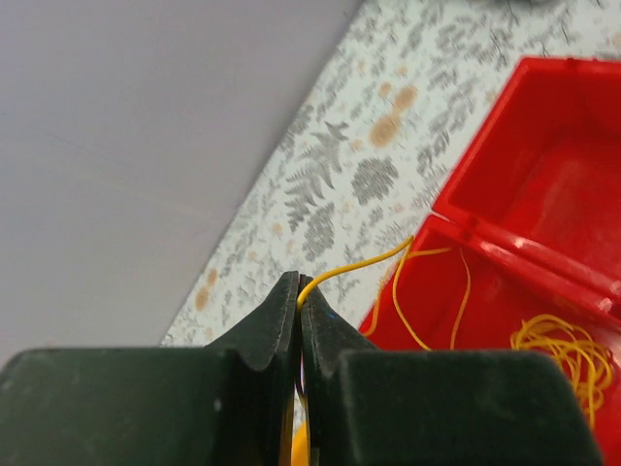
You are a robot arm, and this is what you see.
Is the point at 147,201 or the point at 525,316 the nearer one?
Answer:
point at 525,316
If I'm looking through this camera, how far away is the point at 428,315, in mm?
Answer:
305
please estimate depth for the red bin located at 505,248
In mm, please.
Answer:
226
